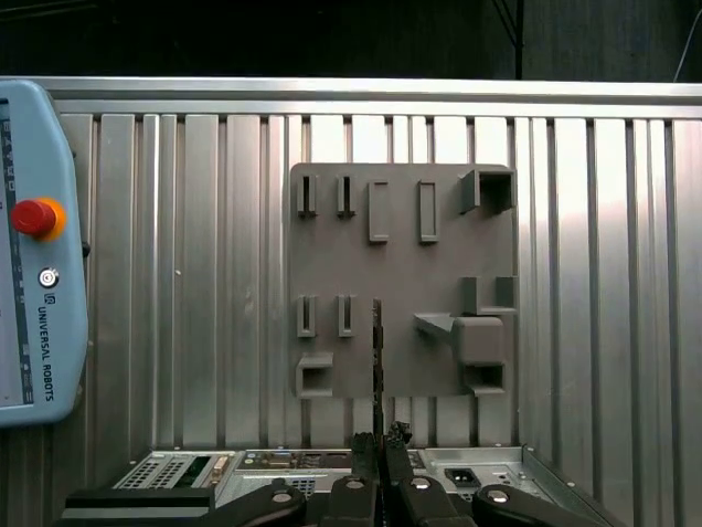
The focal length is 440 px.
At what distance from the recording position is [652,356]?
1.373 ft

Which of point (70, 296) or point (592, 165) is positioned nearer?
point (70, 296)

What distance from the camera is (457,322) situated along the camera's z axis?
27.5 cm

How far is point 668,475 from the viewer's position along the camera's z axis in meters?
0.41

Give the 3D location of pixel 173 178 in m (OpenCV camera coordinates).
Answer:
(-0.167, -0.080, 0.411)

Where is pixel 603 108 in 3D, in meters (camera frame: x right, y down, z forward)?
(0.248, -0.152, 0.429)

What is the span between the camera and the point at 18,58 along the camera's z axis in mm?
1219

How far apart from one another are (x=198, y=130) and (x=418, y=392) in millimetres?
322

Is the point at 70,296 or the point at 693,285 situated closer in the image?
the point at 70,296

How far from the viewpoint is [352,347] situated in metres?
0.40

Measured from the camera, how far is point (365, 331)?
404 millimetres

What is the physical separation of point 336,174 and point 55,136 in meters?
0.24

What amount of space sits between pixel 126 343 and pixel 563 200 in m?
0.44

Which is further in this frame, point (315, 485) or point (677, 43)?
point (677, 43)

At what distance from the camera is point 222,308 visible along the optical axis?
1.336 feet

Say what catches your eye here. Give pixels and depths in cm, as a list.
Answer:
- teach pendant (32, 275): 36.5 cm

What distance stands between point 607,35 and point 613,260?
1216 millimetres

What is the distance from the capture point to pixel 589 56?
1290mm
